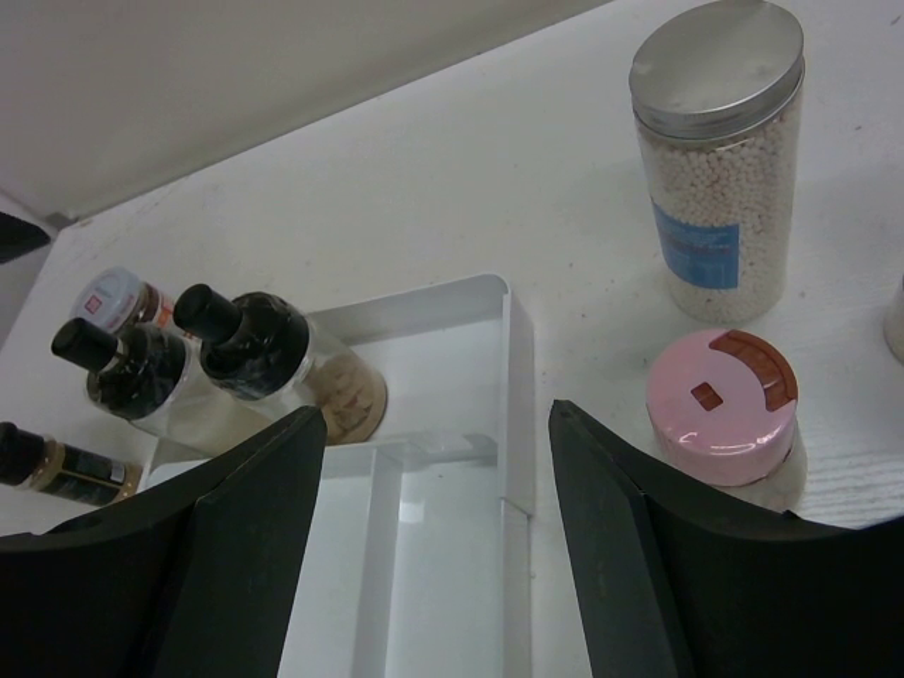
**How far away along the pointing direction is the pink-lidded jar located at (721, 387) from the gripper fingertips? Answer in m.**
~0.024 metres

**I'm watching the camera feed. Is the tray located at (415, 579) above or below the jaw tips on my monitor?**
below

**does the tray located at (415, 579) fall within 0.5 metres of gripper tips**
yep

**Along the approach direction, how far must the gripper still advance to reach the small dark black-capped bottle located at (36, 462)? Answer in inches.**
~3.9 inches

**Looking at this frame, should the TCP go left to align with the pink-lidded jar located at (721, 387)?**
nope

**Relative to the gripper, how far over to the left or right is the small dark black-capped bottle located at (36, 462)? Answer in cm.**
left by 28.0 centimetres

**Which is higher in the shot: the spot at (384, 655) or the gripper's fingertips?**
the gripper's fingertips

